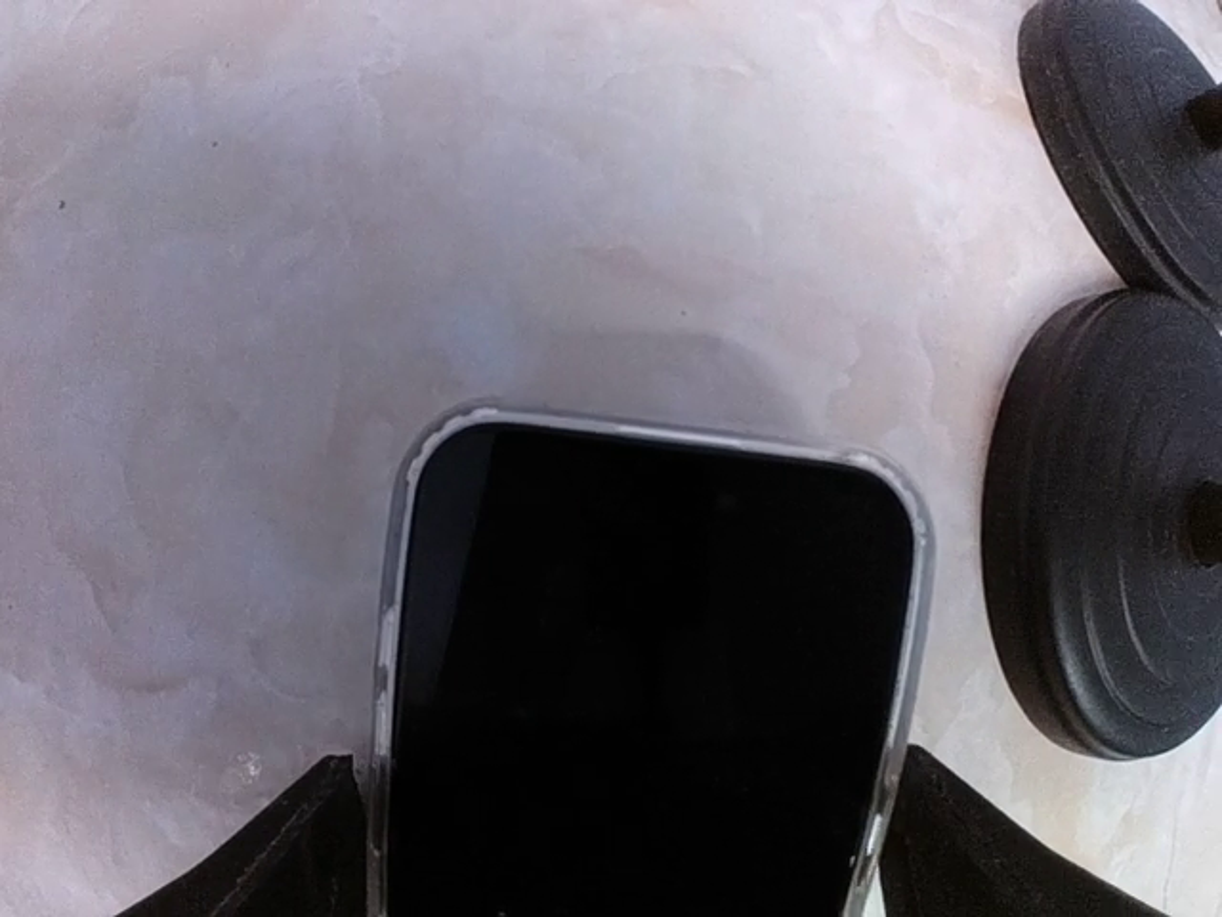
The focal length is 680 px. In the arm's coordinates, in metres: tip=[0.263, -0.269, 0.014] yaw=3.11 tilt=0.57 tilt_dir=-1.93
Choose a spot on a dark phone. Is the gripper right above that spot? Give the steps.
Dark phone: pixel (652, 644)
Going straight down, the gripper lands at: (621, 793)
Offset right in the picture: about 0.003 m
Offset up in the picture: about 0.024 m
Picture right, in the arm's axes = (cos(yaw), sin(yaw)) = (cos(3.11), sin(3.11)) = (-1.000, 0.032)
Picture up, in the arm's axes = (-sin(yaw), cos(yaw)) = (-0.032, -1.000)
Move = offset right * picture right + offset up * picture up = 0.003 * (-1.000, 0.032) + 0.024 * (-0.032, -1.000) = (-0.004, -0.024) m
Goal = tip + move = (0.263, -0.269) + (-0.004, -0.024) = (0.259, -0.293) m
Distance to move = sqrt((-0.004)^2 + (-0.024)^2) = 0.024 m
Lined up (within 0.02 m)? 0.024 >= 0.02, so no
